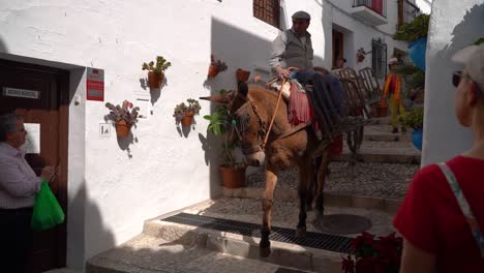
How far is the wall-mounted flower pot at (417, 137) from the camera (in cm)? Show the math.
Edges: (420, 127), (419, 150)
Actual size ≈ 21.4 cm
Size in the image = √((420 - 419)² + (150 - 127)²) = 23 px
Focal length ≈ 370 px
Distance = focal length × actual size / size in the image = 370 × 21.4 / 23 = 344.3 cm
